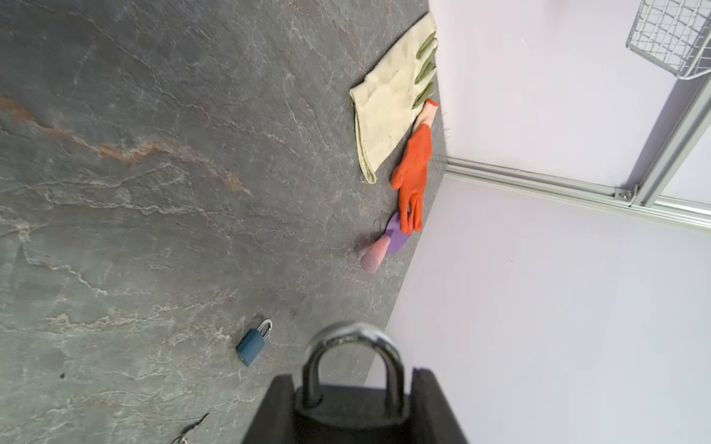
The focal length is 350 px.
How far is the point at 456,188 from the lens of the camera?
34.15 inches

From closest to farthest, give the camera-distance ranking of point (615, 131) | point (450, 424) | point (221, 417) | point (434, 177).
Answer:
1. point (450, 424)
2. point (221, 417)
3. point (615, 131)
4. point (434, 177)

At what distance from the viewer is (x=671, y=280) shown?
672 mm

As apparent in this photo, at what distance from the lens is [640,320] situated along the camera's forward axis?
66.1 centimetres

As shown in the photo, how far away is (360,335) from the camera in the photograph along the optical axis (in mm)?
99

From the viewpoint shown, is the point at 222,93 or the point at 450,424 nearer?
the point at 450,424

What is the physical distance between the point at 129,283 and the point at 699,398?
32.62 inches

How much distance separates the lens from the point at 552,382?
0.657 m

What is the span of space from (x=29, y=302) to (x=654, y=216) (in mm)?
941

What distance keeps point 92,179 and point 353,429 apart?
0.187 m

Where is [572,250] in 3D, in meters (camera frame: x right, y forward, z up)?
(0.448, 0.739, -0.052)

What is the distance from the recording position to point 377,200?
52.8 cm

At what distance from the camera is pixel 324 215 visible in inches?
15.95

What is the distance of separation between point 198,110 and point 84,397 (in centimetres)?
18.2

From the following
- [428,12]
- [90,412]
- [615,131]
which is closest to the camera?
[90,412]

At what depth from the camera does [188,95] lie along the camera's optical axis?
0.220 m

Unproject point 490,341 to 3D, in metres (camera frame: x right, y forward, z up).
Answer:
(0.265, 0.708, -0.217)

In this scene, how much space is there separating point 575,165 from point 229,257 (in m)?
0.740

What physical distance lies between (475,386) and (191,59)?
2.272 ft

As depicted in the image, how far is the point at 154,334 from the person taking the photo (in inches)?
9.68

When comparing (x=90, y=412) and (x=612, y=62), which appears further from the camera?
(x=612, y=62)

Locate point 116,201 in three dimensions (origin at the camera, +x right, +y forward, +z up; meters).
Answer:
(-0.141, 0.199, 0.012)

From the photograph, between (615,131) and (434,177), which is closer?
(615,131)
